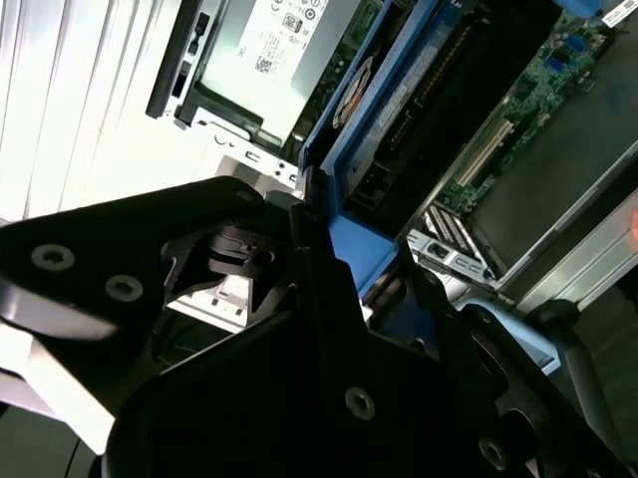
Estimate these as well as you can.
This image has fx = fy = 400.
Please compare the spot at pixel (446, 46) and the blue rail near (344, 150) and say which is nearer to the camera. The spot at pixel (446, 46).
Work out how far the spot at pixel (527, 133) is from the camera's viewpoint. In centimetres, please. 44.5cm.
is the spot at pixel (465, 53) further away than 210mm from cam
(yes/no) No.
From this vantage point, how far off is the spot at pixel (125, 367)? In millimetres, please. 66mm.
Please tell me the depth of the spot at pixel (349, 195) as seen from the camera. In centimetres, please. 13.6cm.
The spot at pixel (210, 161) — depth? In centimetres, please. 48.7cm.
